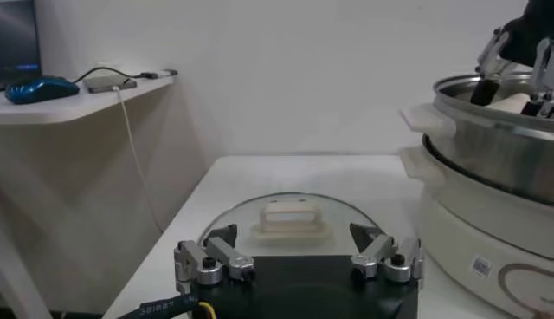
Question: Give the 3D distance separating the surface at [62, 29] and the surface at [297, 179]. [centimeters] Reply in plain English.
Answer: The surface at [62, 29] and the surface at [297, 179] are 67.3 centimeters apart.

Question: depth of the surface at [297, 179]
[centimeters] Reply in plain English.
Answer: In this image, the depth of the surface at [297, 179] is roughly 61.0 centimeters.

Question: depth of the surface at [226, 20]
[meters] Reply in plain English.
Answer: The distance between the lens and the surface at [226, 20] is 0.629 meters.

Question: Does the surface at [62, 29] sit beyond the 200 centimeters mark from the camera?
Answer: no

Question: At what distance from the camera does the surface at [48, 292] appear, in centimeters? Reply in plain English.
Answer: Seen from the camera, the surface at [48, 292] lies at a depth of 108.2 centimeters.

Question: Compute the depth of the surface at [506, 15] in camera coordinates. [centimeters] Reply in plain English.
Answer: The camera sees the surface at [506, 15] at a depth of 55.9 centimeters.

